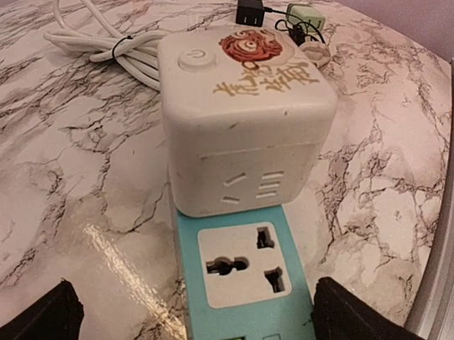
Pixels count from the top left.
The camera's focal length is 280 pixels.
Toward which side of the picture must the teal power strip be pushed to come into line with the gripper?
Left
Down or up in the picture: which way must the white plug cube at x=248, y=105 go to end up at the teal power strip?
Down
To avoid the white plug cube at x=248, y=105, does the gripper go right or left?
Left
